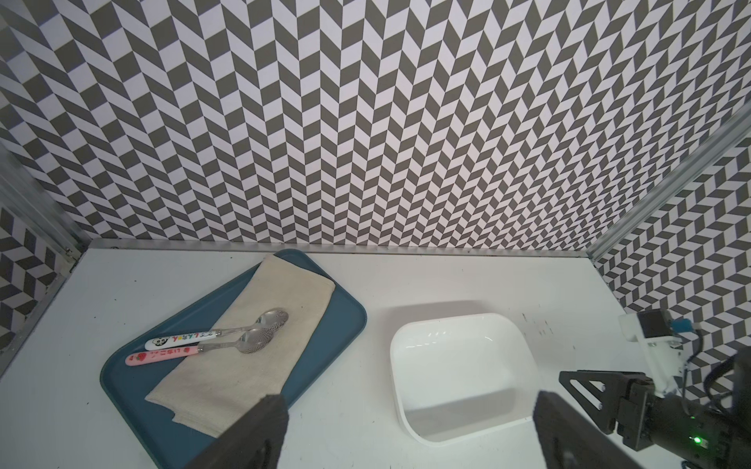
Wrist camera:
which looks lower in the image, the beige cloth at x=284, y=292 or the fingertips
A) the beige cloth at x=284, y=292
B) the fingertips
B)
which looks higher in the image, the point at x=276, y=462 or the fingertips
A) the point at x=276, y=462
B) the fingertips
B)
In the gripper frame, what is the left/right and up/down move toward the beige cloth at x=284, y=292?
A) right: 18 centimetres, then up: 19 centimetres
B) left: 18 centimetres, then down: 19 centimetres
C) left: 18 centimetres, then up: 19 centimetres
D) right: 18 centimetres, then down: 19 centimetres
B)
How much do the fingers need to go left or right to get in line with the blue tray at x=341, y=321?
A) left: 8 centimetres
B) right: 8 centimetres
A)
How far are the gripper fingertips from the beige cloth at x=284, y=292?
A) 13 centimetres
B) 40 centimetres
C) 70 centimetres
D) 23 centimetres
B)
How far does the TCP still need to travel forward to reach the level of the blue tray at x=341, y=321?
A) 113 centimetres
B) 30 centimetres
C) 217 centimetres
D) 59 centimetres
B)
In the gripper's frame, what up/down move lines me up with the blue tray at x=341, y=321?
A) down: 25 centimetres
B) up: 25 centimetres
A)
